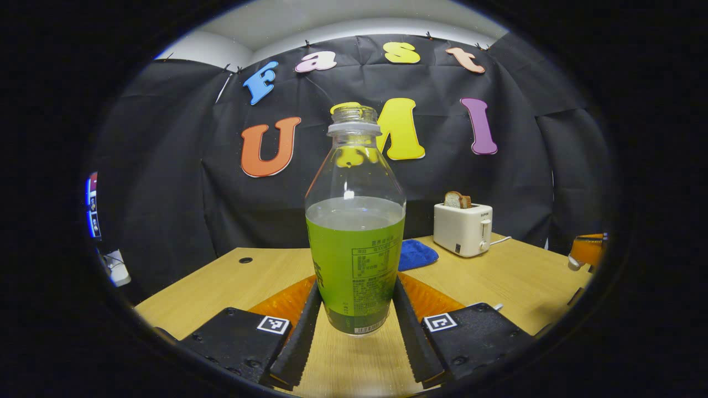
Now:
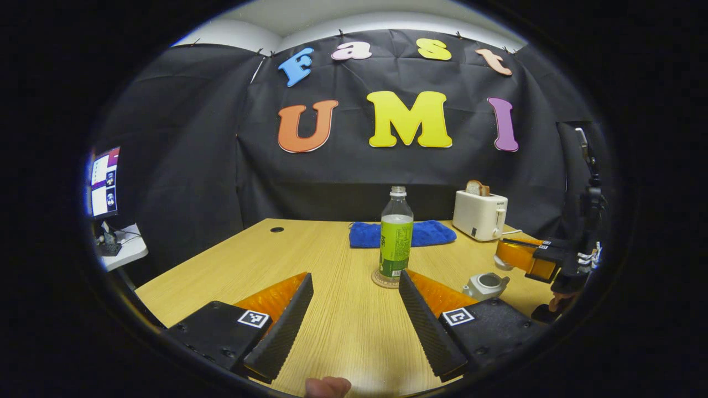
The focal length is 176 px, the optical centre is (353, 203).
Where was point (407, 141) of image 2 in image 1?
[375, 156]
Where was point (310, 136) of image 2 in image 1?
[272, 158]
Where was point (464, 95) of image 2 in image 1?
[435, 98]
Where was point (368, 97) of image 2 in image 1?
[332, 110]
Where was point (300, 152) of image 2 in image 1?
[264, 176]
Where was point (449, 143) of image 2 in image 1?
[421, 154]
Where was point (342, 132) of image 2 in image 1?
[305, 152]
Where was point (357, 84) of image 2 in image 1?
[320, 98]
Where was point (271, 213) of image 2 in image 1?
[240, 242]
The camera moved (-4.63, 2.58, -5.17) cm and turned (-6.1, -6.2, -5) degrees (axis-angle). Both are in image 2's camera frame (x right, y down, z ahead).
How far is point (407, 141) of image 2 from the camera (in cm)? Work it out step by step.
Match in image 1: (375, 156)
Lens distortion: too large to triangulate
Depth by eye ≈ 61.8 cm
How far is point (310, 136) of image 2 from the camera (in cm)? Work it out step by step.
Match in image 1: (272, 158)
Lens distortion: too large to triangulate
Depth by eye ≈ 68.8 cm
